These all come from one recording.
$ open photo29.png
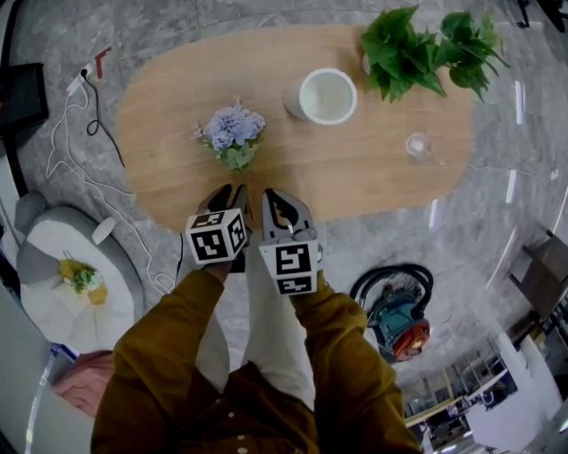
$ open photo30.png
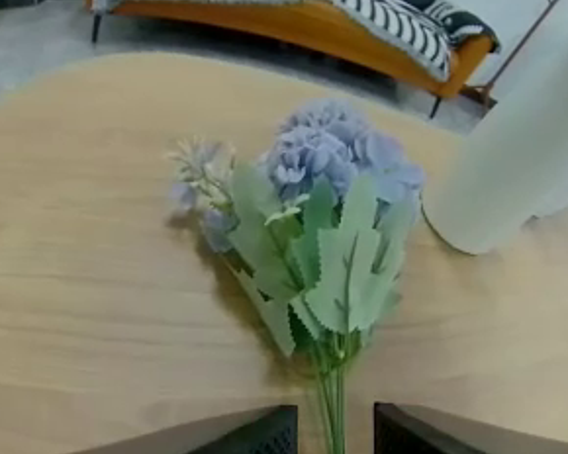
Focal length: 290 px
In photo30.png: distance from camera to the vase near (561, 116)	13.9 cm
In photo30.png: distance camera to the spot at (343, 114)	15.3 cm
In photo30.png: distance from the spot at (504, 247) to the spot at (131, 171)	35.4 cm
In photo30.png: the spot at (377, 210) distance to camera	13.9 cm
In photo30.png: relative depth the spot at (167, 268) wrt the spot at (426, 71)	-100.2 cm
